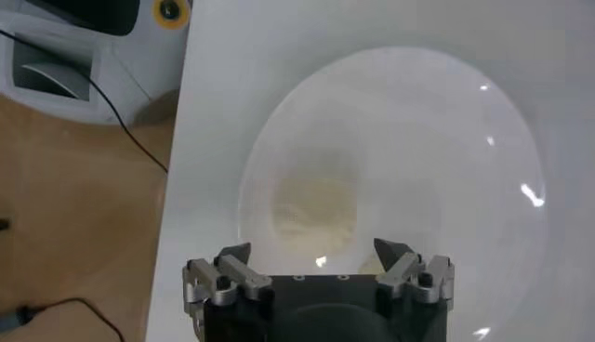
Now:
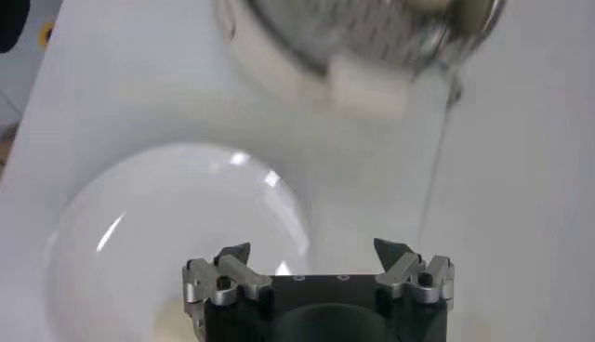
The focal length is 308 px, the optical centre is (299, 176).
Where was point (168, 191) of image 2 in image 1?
[355, 125]
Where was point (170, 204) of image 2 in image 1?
[358, 142]
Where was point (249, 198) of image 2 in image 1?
[454, 127]
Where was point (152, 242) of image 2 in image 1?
[342, 191]
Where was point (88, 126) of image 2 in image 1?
[255, 51]
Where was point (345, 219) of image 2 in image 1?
[576, 151]
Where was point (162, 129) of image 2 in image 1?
[338, 46]
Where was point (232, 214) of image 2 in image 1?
[433, 150]
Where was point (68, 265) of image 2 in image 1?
[256, 222]
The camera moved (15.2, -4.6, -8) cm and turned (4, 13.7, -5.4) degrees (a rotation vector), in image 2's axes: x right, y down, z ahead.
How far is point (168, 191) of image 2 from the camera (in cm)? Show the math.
In image 1: (355, 125)
Lens distortion: small
With the camera's turn undone = (355, 125) rotated by (-4, -13.7, 5.4) degrees = (284, 149)
Parallax in x = 284 - 168 = 116 px
Pixels from centre = 284 - 299 = -15 px
Depth = (focal length * move right - pixels from centre * move ahead) / parallax = (308 * 15.2 - (-15) * (-8)) / 116 = (4681.6 - 120) / 116 = 4561.6 / 116 = 39.3 cm
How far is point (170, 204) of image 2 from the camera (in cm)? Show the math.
In image 1: (358, 142)
Lens distortion: small
With the camera's turn undone = (358, 142) rotated by (-4, -13.7, 5.4) degrees = (285, 166)
Parallax in x = 285 - 170 = 115 px
Pixels from centre = 285 - 299 = -14 px
Depth = (focal length * move right - pixels from centre * move ahead) / parallax = (308 * 15.2 - (-14) * (-8)) / 115 = (4681.6 - 112) / 115 = 4569.6 / 115 = 39.7 cm
